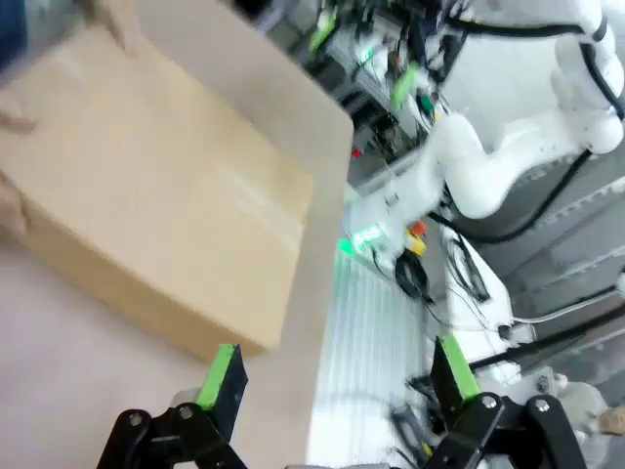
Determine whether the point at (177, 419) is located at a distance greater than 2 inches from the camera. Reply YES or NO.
YES
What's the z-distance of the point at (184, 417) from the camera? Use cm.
9.4 centimetres
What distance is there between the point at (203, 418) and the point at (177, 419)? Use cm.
0.9 centimetres
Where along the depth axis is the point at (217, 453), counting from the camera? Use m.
0.080 metres
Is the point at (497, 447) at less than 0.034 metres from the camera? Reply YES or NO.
NO
